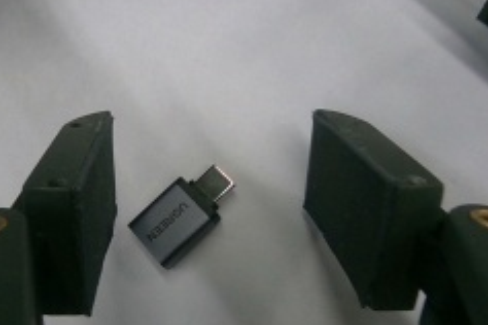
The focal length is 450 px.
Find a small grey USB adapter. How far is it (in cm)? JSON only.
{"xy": [176, 221], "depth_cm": 10.6}
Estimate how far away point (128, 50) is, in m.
0.137
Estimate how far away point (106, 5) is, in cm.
14.6
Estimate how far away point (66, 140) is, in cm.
8.8
